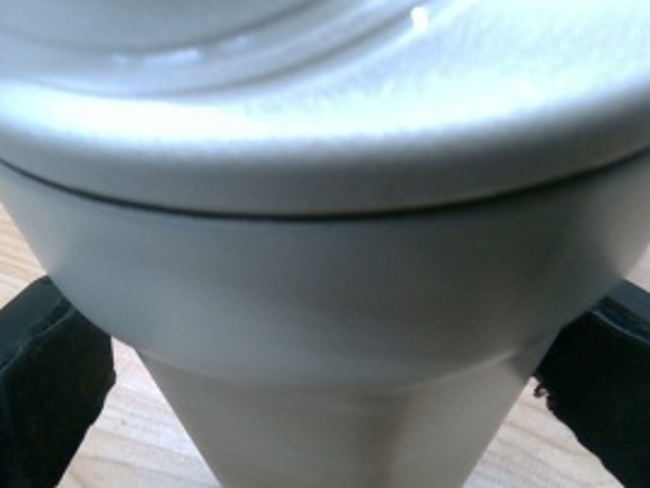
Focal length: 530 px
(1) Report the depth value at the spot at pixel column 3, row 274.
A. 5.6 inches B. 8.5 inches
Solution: B.
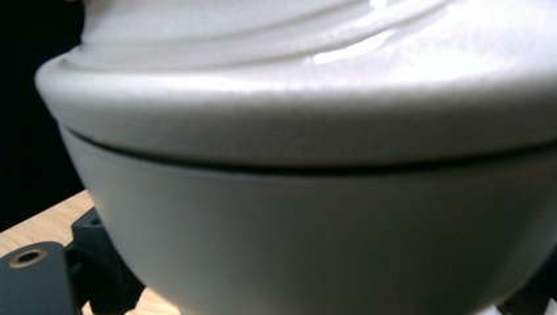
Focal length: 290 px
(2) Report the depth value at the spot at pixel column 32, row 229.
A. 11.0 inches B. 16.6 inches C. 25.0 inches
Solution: B.
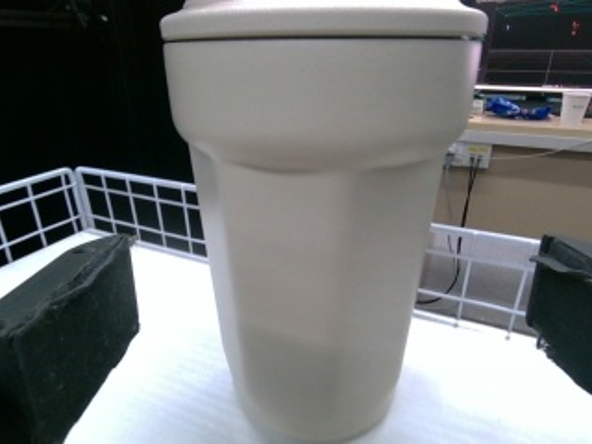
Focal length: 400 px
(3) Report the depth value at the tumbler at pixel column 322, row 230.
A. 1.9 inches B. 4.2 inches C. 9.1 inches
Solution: B.
